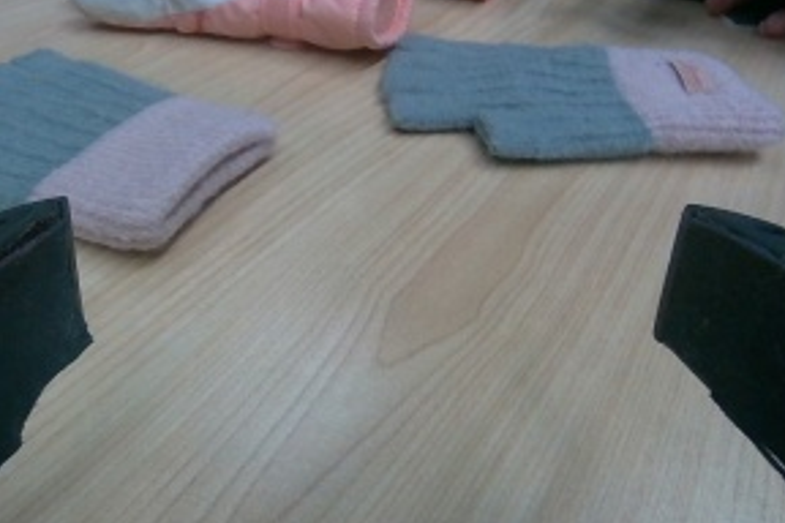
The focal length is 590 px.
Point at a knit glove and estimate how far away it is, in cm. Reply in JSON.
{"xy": [576, 99], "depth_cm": 25.5}
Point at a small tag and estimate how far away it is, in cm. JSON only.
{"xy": [696, 80], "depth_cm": 25.9}
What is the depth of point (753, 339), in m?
0.07
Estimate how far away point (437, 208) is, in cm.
20.7
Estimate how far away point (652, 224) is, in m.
0.20
